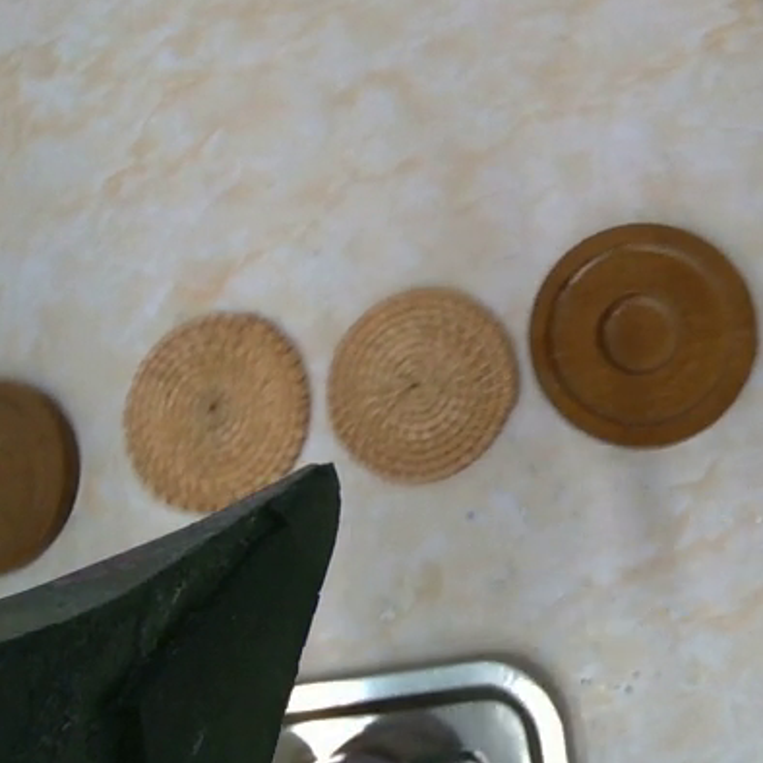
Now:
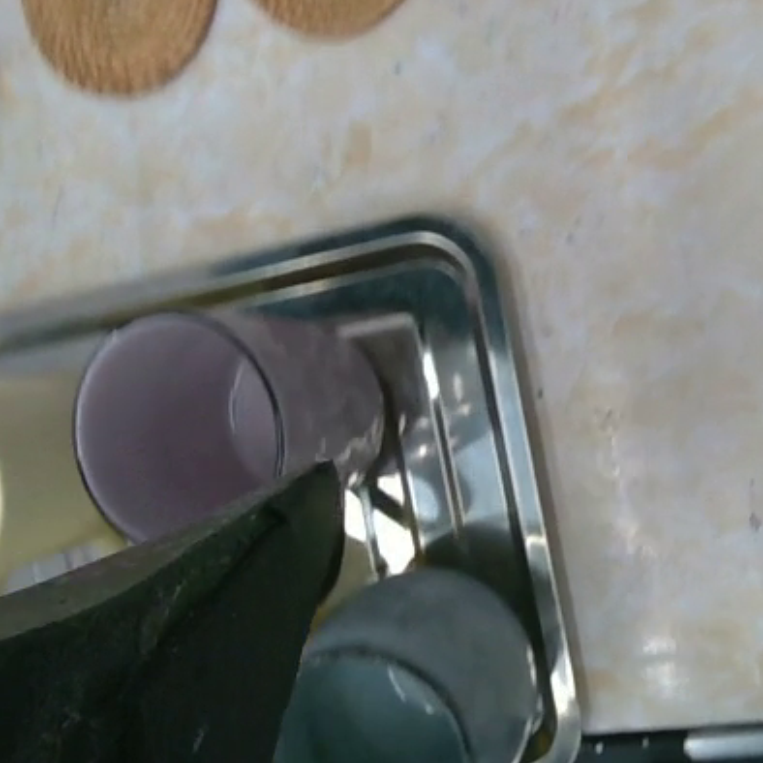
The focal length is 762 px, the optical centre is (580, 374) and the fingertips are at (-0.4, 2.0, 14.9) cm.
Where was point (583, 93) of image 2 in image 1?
[643, 555]
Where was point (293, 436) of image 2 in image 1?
out of view
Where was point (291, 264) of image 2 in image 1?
[354, 693]
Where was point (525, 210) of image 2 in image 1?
[587, 659]
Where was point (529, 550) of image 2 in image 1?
out of view
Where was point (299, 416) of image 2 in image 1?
out of view
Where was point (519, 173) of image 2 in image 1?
[582, 623]
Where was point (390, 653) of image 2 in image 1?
out of view
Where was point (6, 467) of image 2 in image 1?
out of view
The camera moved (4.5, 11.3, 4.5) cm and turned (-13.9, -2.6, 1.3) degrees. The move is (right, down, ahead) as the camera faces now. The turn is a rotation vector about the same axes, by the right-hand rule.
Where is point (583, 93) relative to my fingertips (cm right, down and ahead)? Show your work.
Match in image 1: (643, 555)
Lens distortion: small
With the camera's turn undone = (643, 555) rotated by (13.9, 2.6, -1.3) degrees = (678, 365)
Parallax in y = 365 − 93 = 272 px
Pixels from centre = 365 − 374 = -9 px
Depth = (focal length × move down − pixels from centre × move ahead) ÷ parallax = (762 × 11.3 − (-9) × 4.5) ÷ 272 = (8610.6 − (-40.5)) ÷ 272 = 8651.1 ÷ 272 = 31.8 cm
Right of the camera = (x − centre x) × depth ÷ focal length = (583 − 580) × 31.8 ÷ 762 = 0.1 cm
Down from the camera = (y − centre y) × depth ÷ focal length = (93 − 374) × 31.8 ÷ 762 = -11.7 cm
Offset = (right, down, depth) − fingertips = (0.1, -11.7, 31.8) − (-0.4, 2.0, 14.9) = (0.5, -13.7, 16.9) cm
Would closing now pinch that exact spot? no
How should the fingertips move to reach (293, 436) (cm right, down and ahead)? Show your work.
Match in image 1: out of view, so can't triangulate
Depth ≈ 26.4 cm
Right of the camera = (x − centre x) × depth ÷ focal length = (293 − 580) × 26.4 ÷ 762 = -9.9 cm
Down from the camera = (y − centre y) × depth ÷ focal length = (436 − 374) × 26.4 ÷ 762 = 2.1 cm
Offset = (right, down, depth) − fingertips = (-9.9, 2.1, 26.4) − (-0.4, 2.0, 14.9) = (-9.5, 0.1, 11.5) cm
Would closing now pinch that exact spot? no
